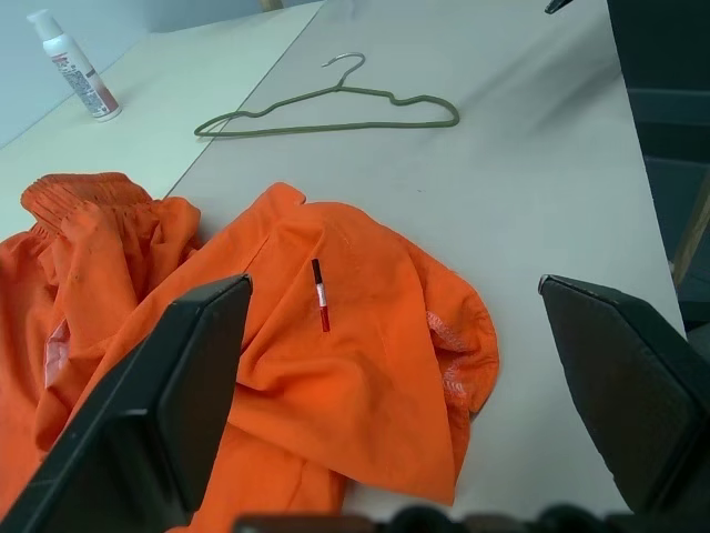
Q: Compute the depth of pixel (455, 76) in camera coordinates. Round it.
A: 0.41 m
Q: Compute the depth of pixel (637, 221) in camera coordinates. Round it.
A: 0.24 m
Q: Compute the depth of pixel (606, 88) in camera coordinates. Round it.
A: 0.34 m
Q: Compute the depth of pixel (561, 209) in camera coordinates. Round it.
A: 0.26 m
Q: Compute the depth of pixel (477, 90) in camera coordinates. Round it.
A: 0.38 m
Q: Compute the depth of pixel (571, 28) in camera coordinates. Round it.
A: 0.42 m
